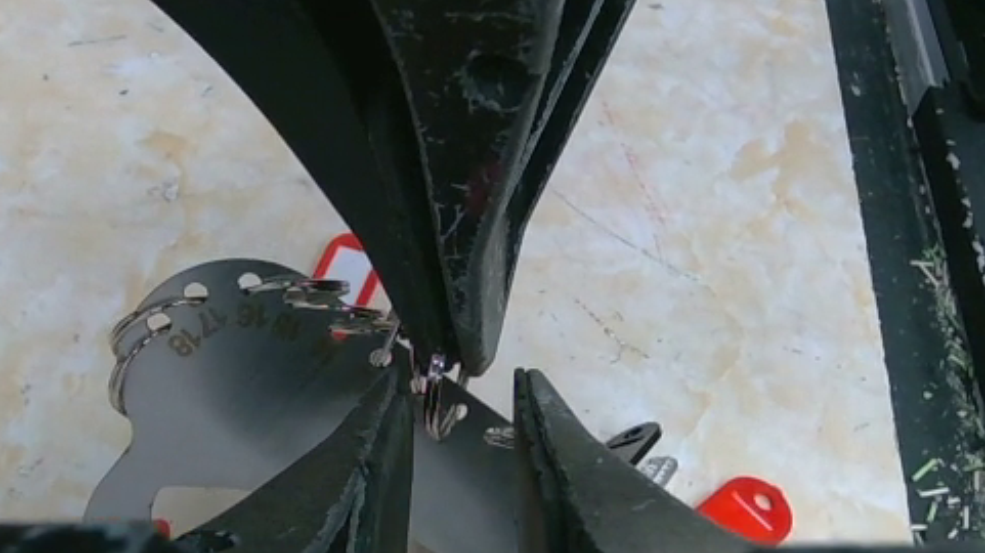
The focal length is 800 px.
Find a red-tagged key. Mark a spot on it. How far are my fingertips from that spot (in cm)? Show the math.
Where the fingertips would meet: at (463, 391), depth ≈ 14.9 cm
Red-tagged key: at (746, 506), depth ≈ 23.3 cm
Forward = object depth − fingertip depth = 23.3 − 14.9 = 8.4 cm
Right of the fingertips ≈ 8.3 cm
Down from the fingertips ≈ 4.5 cm
Straight-line distance = √(forward² + right² + down²) = √(8.4² + 8.3² + 4.5²) = 12.6 cm
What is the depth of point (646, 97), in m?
0.348
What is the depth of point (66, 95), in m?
0.329
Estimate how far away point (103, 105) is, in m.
0.327
